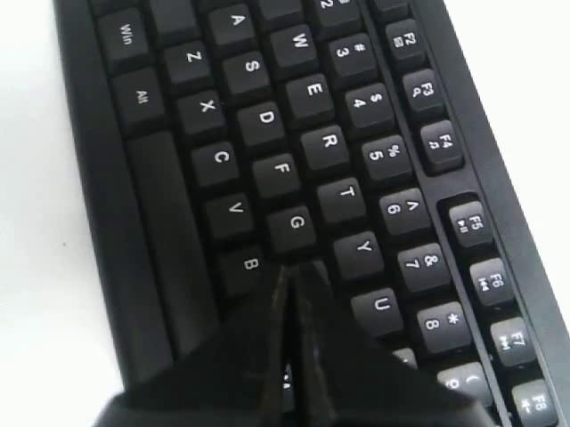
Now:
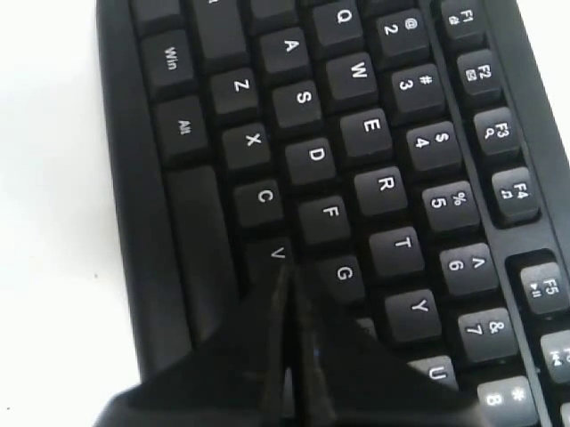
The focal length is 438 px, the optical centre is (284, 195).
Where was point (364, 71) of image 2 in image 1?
[305, 41]
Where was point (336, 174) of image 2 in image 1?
[285, 135]
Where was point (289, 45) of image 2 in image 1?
[235, 20]
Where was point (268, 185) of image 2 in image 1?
[224, 147]
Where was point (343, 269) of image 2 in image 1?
[295, 219]
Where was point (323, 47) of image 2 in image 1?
[267, 20]
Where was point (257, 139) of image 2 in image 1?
[211, 105]
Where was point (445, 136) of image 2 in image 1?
[379, 96]
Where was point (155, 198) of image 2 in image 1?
[116, 165]
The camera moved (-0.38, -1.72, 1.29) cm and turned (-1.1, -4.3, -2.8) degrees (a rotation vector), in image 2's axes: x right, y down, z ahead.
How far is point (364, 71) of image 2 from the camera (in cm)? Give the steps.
Match in image 1: (305, 41)
Lens distortion: small
Without the rotation = (305, 41) rotated by (1.1, 4.3, 2.8) degrees = (346, 32)
Shift in y = 32 − 71 = -39 px
Pixels from centre = 32 − 195 = -163 px
Depth = (focal length × move down − pixels from centre × move ahead) ÷ shift = (438 × (-1.72) − (-163) × 1.29) ÷ (-39) = (-753.36 − (-210.27)) ÷ (-39) = -543.09 ÷ (-39) = 13.9 cm
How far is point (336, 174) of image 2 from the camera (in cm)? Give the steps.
Match in image 1: (285, 135)
Lens distortion: small
Without the rotation = (285, 135) rotated by (1.1, 4.3, 2.8) degrees = (321, 127)
Shift in y = 127 − 174 = -47 px
Pixels from centre = 127 − 195 = -68 px
Depth = (focal length × move down − pixels from centre × move ahead) ÷ shift = (438 × (-1.72) − (-68) × 1.29) ÷ (-47) = (-753.36 − (-87.72)) ÷ (-47) = -665.64 ÷ (-47) = 14.2 cm
